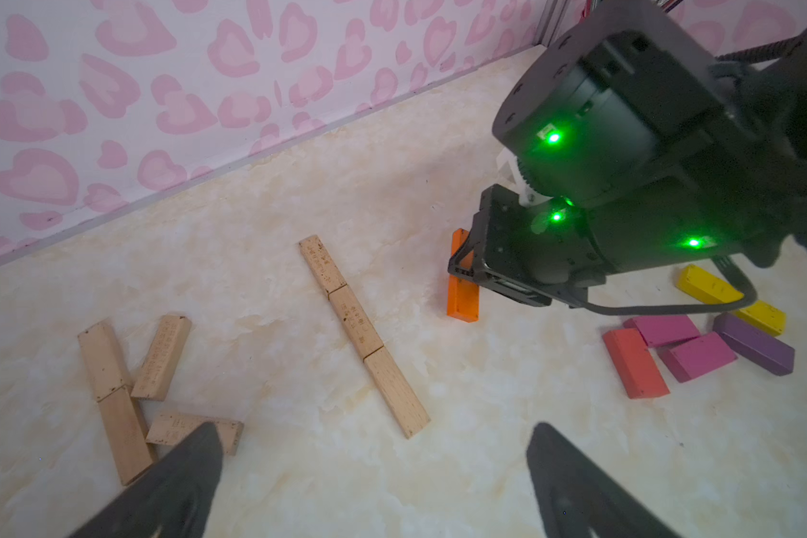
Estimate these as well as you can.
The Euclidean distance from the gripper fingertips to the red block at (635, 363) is 334 millimetres.
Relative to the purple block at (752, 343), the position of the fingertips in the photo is lower.
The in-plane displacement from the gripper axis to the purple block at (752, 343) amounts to 377 millimetres to the right and 129 millimetres down.
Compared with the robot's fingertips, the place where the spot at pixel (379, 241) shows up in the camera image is higher.
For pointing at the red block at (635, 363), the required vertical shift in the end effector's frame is down.
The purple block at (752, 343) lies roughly 439 millimetres from the fingertips.
